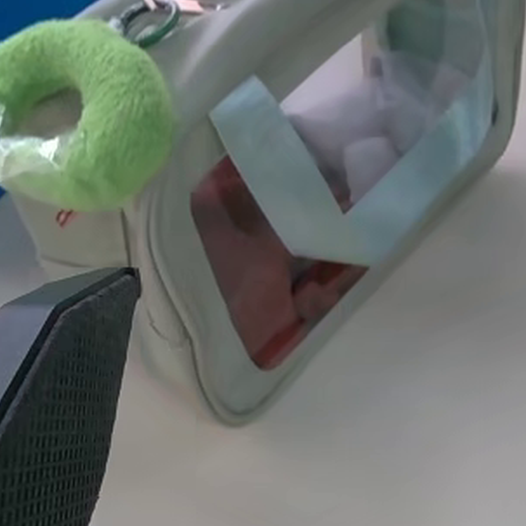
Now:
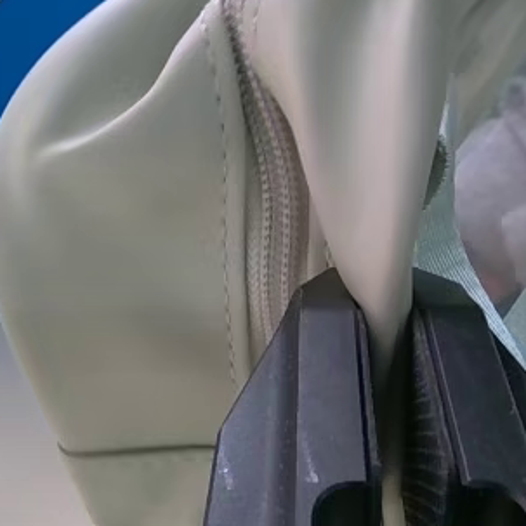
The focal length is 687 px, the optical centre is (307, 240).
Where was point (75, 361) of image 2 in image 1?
[91, 241]
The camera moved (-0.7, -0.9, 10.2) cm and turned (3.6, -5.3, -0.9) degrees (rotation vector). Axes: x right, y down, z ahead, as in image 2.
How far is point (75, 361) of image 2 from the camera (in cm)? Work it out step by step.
Match in image 1: (91, 241)
Lens distortion: small
Corrected for the turn = (91, 241) rotated by (-3.6, 5.3, 0.9) degrees = (158, 281)
Disparity in x = 158 - 75 = 83 px
Pixels from centre = 158 - 307 = -149 px
Depth = (focal length × move right - pixels from centre × move ahead) / disparity = (687 × (-0.7) - (-149) × 10.2) / 83 = (-480.9 - (-1519.8)) / 83 = 1038.9 / 83 = 12.5 cm
